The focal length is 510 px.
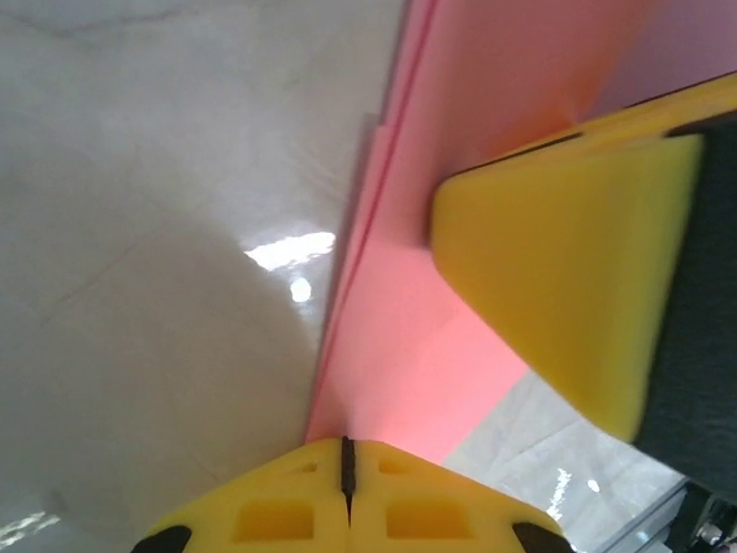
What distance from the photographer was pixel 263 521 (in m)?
0.07

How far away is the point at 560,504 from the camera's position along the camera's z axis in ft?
0.57

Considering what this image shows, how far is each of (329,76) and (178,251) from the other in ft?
0.10

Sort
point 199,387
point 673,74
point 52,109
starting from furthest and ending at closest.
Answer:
point 673,74
point 199,387
point 52,109

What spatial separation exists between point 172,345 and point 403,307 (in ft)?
0.13

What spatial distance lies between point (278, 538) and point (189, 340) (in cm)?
3.1

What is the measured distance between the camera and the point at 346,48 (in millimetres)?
65

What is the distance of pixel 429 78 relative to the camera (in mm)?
74

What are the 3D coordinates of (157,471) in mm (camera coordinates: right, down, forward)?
(-31, 29, 74)

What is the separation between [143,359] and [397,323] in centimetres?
4.2

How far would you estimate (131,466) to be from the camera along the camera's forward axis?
2.79 inches

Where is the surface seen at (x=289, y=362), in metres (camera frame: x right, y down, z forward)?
(-0.013, 0.014, 0.080)

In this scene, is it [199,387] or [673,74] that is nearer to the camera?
[199,387]

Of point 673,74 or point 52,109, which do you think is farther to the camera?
point 673,74

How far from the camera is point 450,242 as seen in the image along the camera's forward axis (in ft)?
0.26

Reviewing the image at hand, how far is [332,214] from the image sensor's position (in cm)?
7.4

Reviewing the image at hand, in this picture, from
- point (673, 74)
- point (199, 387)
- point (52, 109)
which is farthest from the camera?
point (673, 74)

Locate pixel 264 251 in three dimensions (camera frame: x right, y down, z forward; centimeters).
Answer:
(-1.4, -0.3, 7.0)

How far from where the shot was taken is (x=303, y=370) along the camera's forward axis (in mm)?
82

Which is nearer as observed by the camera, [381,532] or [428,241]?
[381,532]

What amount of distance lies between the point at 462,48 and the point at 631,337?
1.84 inches

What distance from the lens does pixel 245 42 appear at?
0.06 meters

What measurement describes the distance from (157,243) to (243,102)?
2.0 cm
